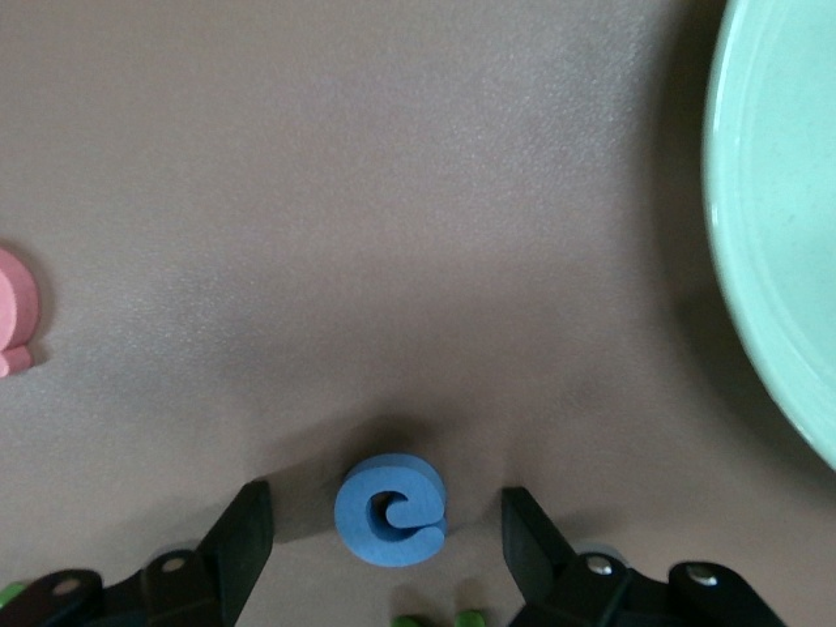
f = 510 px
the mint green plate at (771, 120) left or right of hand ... Right
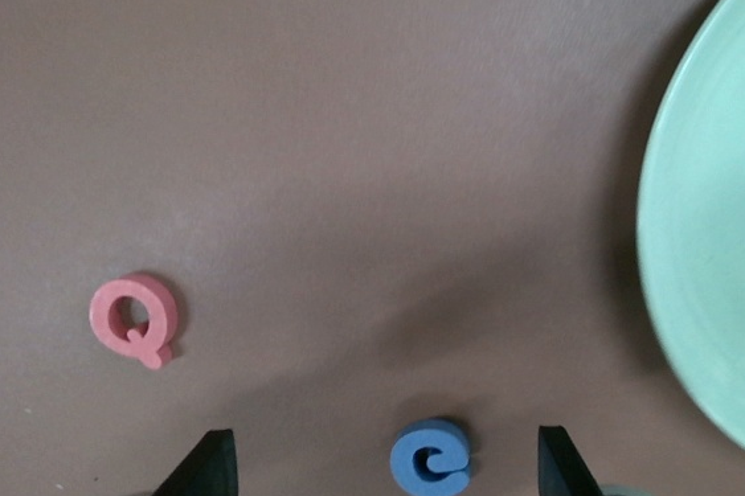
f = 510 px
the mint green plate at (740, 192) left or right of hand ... Right
